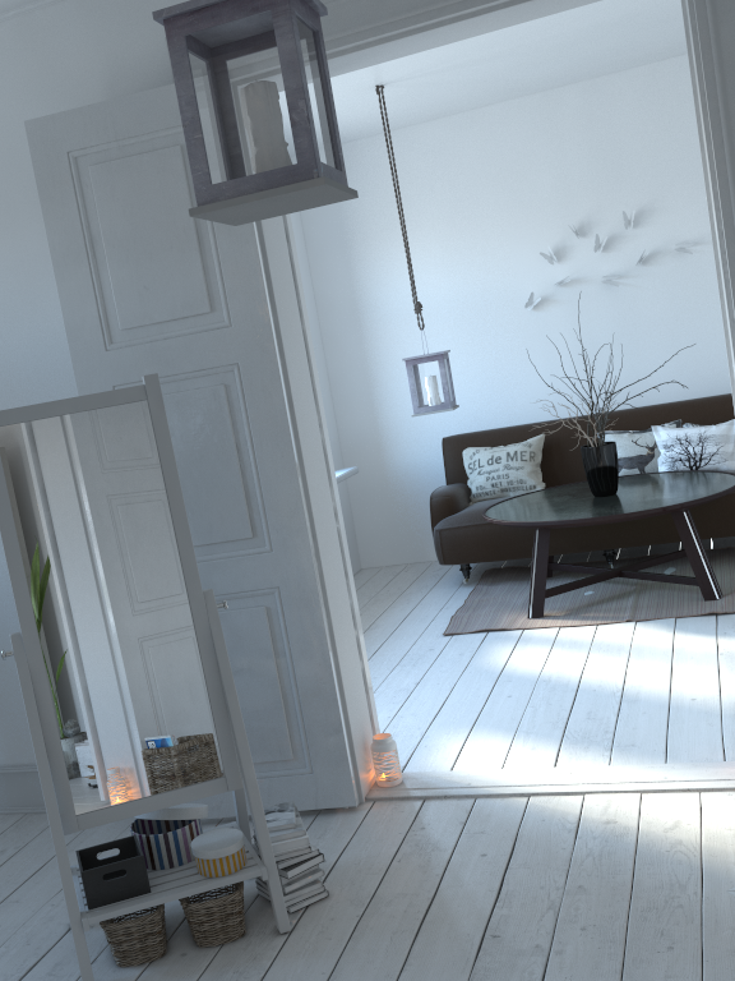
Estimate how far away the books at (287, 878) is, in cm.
315.6
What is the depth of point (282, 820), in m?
3.129
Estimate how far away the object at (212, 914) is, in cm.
307.4
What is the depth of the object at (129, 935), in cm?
304.7
